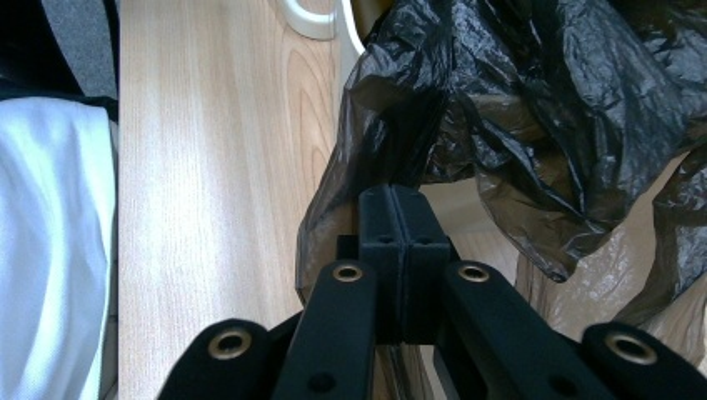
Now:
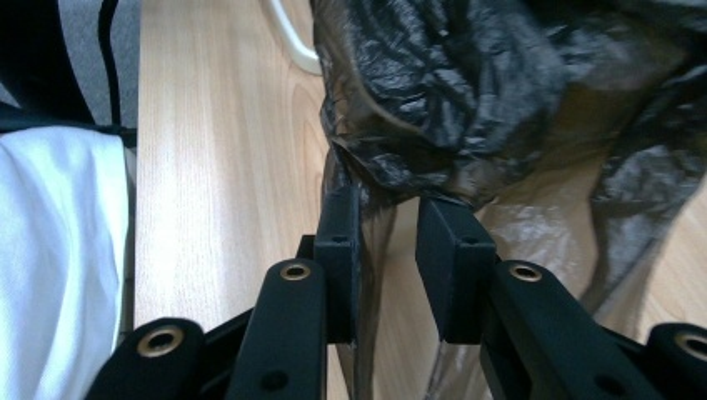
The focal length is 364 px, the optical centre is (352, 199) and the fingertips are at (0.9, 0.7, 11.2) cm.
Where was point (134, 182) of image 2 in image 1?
[118, 157]
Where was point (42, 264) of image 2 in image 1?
[22, 245]
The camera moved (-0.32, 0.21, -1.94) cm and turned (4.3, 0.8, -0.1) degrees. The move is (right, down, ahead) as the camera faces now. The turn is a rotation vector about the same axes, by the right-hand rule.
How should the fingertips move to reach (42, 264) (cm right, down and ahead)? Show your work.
In image 1: (22, 245)
Lens distortion: small
Without the rotation = (22, 245) rotated by (-4.3, -0.8, 0.1) degrees = (8, 273)
Parallax in x = 8 − 42 = -34 px
Pixels from centre = 8 − 352 = -344 px
Depth = (focal length × move right − pixels from centre × move ahead) ÷ parallax = (364 × (-0.32) − (-344) × (-1.94)) ÷ (-34) = (-116.48 − 667.36) ÷ (-34) = -783.84 ÷ (-34) = 23.1 cm
Right of the camera ≈ -19.9 cm
Down from the camera ≈ 4.1 cm
Offset = (right, down, depth) − fingertips = (-19.9, 4.1, 23.1) − (0.9, 0.7, 11.2) = (-20.8, 3.4, 11.9) cm
Between the fingers? no
